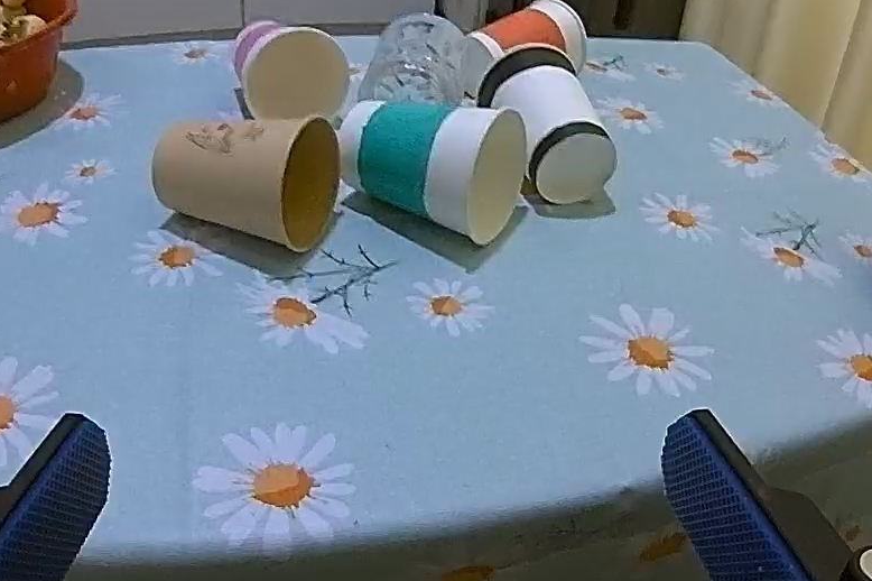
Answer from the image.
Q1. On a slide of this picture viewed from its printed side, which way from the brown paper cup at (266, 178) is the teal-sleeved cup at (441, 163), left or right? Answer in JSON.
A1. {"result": "right"}

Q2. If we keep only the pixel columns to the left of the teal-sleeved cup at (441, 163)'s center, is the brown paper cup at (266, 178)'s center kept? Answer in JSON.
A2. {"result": "yes"}

